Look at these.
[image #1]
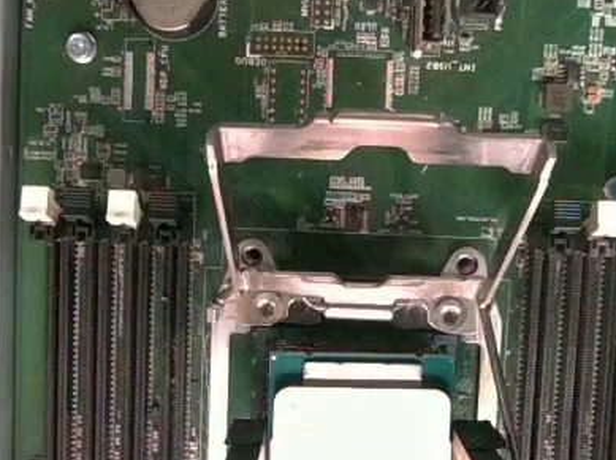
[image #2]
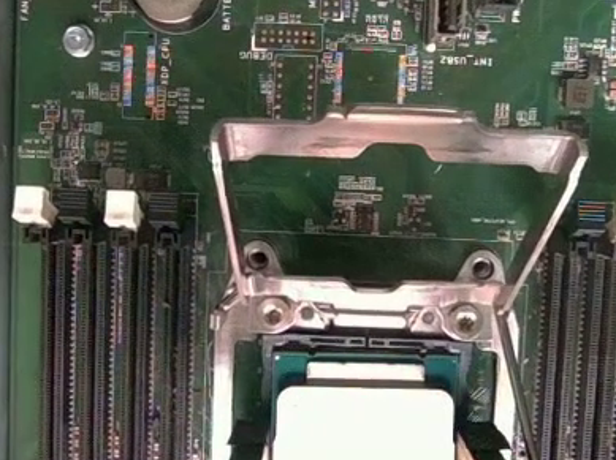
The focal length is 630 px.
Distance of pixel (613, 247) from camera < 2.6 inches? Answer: no
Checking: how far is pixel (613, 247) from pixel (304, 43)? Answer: 3.5 inches
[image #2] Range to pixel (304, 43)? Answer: 6.0 inches
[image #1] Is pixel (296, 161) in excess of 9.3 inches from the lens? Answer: no
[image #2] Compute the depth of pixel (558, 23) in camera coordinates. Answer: 5.9 inches
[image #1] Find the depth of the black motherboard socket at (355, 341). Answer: 6.2 inches
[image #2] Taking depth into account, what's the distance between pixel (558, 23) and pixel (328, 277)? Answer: 3.3 inches
